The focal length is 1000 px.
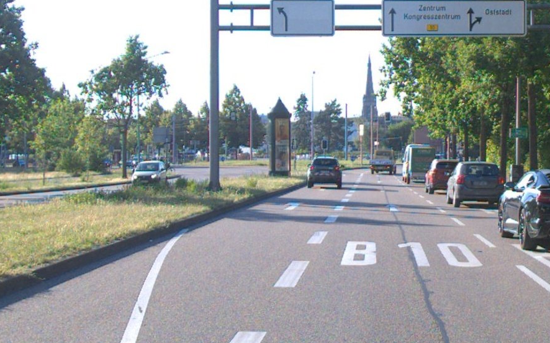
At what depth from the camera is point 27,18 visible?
53276mm

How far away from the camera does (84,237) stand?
15.5m

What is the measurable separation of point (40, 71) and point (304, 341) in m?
46.6

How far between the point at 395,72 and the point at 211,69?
24.9 metres

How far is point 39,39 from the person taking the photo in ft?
169

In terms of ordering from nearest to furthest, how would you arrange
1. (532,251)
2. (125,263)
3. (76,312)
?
(76,312) < (125,263) < (532,251)

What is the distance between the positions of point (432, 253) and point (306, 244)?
2.54 m

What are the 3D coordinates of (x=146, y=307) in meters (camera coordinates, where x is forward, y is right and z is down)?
(10.21, -1.26, 1.29)

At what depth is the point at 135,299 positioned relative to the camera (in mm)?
10782

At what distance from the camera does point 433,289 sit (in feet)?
37.3

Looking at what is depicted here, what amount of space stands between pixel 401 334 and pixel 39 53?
45.6 meters

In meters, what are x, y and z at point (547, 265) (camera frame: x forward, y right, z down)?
(14.00, 3.87, 1.29)

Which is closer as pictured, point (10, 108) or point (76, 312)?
point (76, 312)

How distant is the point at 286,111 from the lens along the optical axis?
69519mm

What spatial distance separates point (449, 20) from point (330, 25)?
409 cm

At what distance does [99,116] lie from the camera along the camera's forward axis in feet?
260

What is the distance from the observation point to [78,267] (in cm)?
1356

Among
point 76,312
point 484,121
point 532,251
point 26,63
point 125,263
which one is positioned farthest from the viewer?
point 484,121

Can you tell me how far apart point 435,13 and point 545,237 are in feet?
63.4

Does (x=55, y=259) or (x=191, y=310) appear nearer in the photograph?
(x=191, y=310)

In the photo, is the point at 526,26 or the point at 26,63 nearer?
the point at 526,26

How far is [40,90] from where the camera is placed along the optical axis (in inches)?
2013

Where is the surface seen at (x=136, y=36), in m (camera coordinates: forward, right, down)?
(81.35, -10.93, -10.22)
